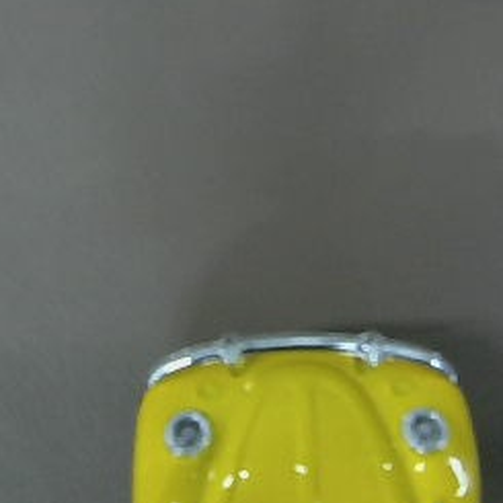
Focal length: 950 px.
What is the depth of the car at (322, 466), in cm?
12.9
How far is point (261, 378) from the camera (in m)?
0.131
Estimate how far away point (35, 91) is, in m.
0.149
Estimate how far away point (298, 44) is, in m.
0.149
